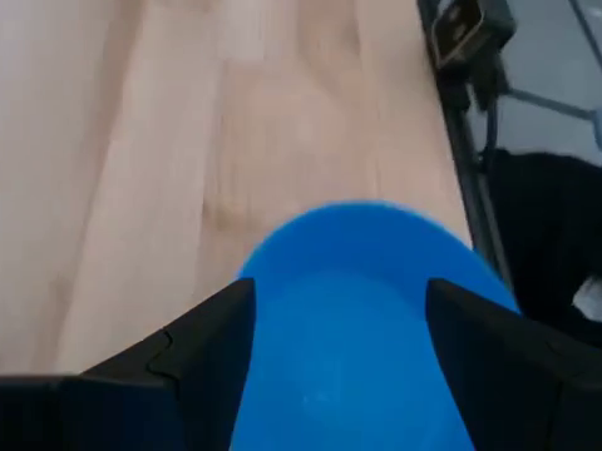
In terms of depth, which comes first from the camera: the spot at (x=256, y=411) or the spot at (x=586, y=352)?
spot at (x=586, y=352)
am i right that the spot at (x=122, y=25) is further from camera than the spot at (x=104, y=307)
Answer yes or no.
yes
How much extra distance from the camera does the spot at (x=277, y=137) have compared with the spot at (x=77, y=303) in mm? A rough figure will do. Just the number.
74
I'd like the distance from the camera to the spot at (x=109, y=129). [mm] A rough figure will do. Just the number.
205
